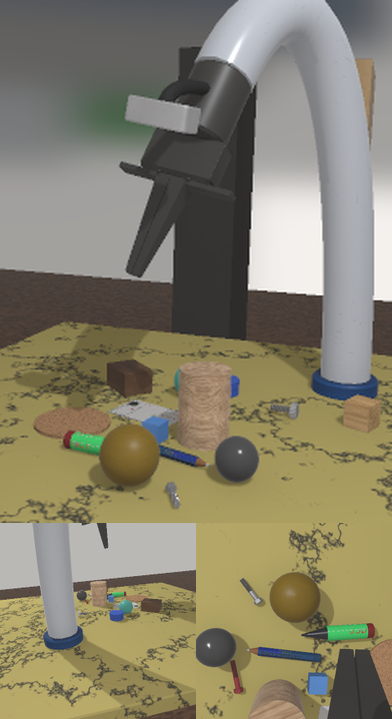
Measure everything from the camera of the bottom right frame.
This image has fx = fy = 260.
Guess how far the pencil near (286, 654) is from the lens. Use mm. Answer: 319 millimetres.
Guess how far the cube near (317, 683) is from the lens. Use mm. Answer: 310 millimetres.
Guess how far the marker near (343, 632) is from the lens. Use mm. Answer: 312 millimetres.
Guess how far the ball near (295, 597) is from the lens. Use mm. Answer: 271 millimetres.
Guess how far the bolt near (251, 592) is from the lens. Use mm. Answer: 319 millimetres.
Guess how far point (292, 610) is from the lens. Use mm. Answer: 276 millimetres.
